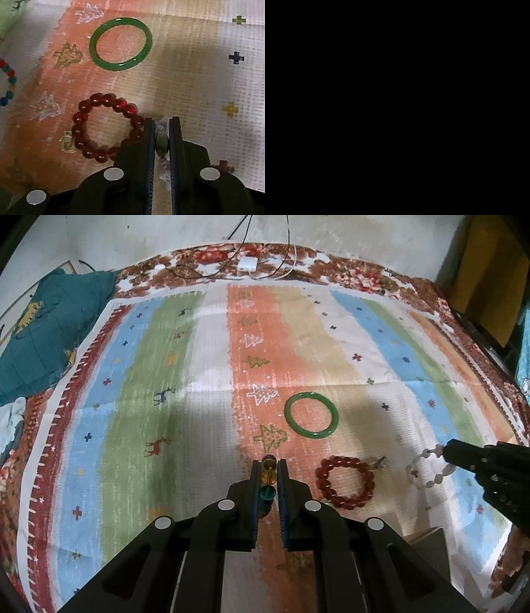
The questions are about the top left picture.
Depth comparison between pixel column 228, row 186 and pixel column 85, row 95: which is farther?
Answer: Pixel column 85, row 95
I'd like the distance from the camera to pixel column 74, row 170.
Answer: 23.0 centimeters
Which one is deeper in the image, pixel column 64, row 137 or pixel column 18, row 45?
Answer: Pixel column 18, row 45
Camera-to-pixel column 192, row 126 range?
Answer: 22.4 centimeters
Report the depth value at pixel column 99, row 115.
Answer: 24.5 centimeters
